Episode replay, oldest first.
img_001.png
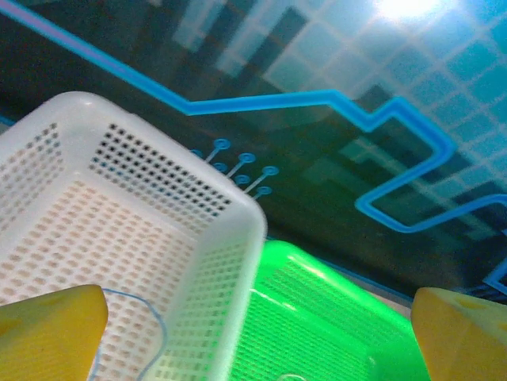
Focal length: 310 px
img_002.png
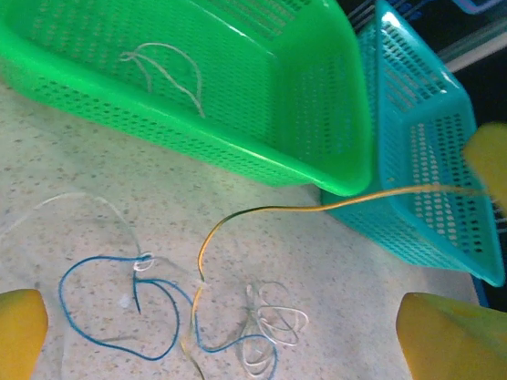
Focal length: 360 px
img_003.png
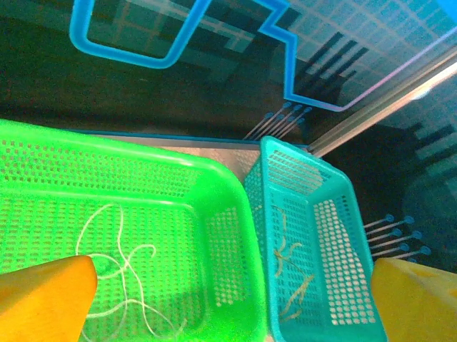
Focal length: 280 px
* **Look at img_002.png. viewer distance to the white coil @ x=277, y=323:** 13.6 in.
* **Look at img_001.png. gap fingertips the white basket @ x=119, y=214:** 13.1 in.
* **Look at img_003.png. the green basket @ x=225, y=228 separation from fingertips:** 13.3 in.
